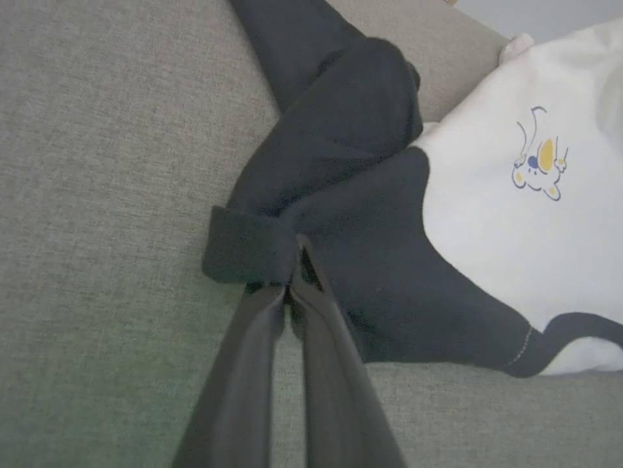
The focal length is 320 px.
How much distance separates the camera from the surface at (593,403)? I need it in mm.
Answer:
Approx. 210 millimeters
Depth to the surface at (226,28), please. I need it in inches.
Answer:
Approx. 6.9 inches
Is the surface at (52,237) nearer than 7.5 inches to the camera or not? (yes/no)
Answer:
Yes
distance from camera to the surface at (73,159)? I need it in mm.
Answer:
Approx. 120 millimeters
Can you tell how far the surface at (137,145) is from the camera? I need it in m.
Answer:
Approx. 0.132 meters
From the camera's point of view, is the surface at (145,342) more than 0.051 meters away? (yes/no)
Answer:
Yes
